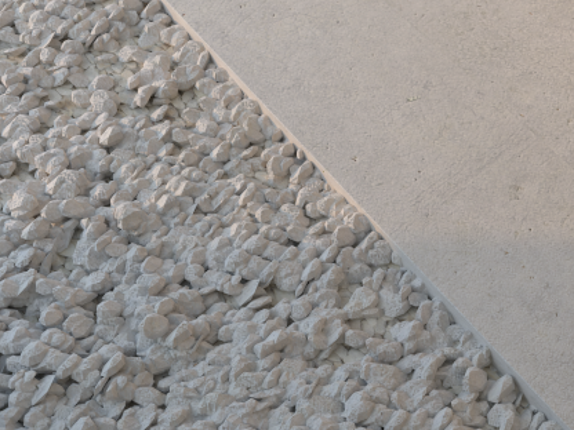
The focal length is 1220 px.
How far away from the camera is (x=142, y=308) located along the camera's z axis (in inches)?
88.1

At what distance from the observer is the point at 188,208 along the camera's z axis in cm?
246

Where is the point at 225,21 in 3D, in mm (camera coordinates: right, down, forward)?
(-134, -435, 2801)

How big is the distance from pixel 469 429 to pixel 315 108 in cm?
83

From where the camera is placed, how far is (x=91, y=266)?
7.78 feet

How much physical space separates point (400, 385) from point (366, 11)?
1001 mm

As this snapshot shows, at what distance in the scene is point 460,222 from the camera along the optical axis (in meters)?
2.32

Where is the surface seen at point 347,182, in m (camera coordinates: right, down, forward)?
(0.12, -0.06, 2.42)

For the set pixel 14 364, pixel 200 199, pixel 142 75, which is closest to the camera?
pixel 14 364

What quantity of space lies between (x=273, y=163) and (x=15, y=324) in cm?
59

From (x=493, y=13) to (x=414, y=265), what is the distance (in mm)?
761

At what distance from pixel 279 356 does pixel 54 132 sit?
79 centimetres

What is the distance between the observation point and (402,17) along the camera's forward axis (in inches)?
108

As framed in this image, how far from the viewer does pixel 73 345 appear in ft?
7.32

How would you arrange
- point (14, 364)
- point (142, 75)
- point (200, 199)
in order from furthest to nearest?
point (142, 75) > point (200, 199) > point (14, 364)

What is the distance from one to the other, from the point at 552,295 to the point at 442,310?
204 mm

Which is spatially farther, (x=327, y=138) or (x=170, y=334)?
(x=327, y=138)

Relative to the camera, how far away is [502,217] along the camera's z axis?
7.61 ft

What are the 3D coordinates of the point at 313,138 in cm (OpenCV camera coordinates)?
(6, -16, 252)

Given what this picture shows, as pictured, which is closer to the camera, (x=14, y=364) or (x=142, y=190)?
(x=14, y=364)

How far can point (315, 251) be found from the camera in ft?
7.70

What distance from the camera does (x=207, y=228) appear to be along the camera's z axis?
7.90ft
